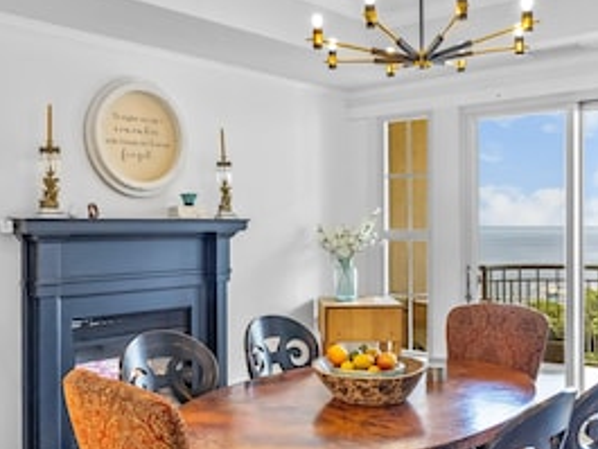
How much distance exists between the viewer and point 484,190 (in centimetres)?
534

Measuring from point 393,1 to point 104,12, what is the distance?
1.70 m

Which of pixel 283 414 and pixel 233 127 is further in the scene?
pixel 233 127

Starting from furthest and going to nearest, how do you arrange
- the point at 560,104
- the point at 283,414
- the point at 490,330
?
the point at 560,104, the point at 490,330, the point at 283,414

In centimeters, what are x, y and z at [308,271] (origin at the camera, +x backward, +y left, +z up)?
(-566, -7, -38)

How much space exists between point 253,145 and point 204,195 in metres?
0.60

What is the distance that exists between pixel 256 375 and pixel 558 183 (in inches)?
106

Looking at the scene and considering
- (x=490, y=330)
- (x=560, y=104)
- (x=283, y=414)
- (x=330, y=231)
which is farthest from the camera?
(x=330, y=231)

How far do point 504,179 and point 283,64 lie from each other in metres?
1.78

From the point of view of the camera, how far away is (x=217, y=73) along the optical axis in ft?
16.3

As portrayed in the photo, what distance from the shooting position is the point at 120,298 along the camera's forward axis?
4205mm

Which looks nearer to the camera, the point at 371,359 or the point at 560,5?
the point at 371,359

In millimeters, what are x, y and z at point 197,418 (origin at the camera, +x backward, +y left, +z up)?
(-2454, 345, -663)

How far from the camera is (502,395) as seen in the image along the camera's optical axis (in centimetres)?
276

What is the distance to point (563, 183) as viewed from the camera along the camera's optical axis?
4907 mm

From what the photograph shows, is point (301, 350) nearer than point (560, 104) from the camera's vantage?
Yes

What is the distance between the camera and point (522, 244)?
5.23 metres

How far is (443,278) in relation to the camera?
5459 millimetres

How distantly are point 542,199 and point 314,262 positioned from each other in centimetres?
177

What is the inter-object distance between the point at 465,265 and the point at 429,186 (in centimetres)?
66

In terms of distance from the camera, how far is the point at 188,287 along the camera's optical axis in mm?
4571

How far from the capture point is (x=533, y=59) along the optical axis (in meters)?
4.77

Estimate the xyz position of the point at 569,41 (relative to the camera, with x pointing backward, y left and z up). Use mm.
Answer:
(-4206, -1554, 1043)
